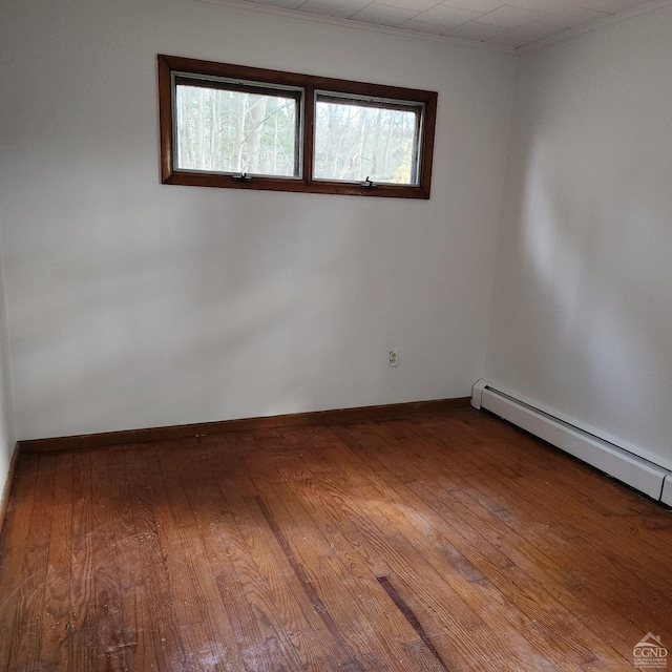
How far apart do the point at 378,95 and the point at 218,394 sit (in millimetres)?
1984

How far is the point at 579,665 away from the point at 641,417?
1535 millimetres

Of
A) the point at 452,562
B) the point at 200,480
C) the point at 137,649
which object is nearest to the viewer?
the point at 137,649

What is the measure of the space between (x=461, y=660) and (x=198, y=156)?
8.60ft

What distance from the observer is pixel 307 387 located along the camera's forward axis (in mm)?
3525

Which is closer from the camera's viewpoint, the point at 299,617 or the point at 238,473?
the point at 299,617

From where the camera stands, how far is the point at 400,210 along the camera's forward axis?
3.52 m

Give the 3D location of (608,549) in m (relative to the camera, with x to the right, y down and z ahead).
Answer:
(1.10, 0.86, 2.29)

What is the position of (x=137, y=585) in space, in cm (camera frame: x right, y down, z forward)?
(-69, 87, 197)

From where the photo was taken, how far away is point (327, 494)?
2.68 metres

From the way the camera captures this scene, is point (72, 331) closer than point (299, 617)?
No

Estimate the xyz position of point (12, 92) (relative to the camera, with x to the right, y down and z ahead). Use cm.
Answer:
(-151, -113, 264)

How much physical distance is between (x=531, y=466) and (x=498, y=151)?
6.58ft

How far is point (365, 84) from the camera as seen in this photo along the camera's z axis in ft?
10.7

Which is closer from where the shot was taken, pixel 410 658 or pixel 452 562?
pixel 410 658

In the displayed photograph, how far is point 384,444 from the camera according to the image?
3301 millimetres

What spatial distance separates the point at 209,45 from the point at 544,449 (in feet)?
9.44

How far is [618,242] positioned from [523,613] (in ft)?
6.34

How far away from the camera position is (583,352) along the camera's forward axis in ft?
10.4

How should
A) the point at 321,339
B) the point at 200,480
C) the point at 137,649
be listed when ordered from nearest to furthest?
the point at 137,649
the point at 200,480
the point at 321,339

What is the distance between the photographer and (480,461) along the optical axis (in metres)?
3.11

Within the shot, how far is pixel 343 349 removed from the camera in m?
3.57

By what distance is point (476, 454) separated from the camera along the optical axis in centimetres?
321
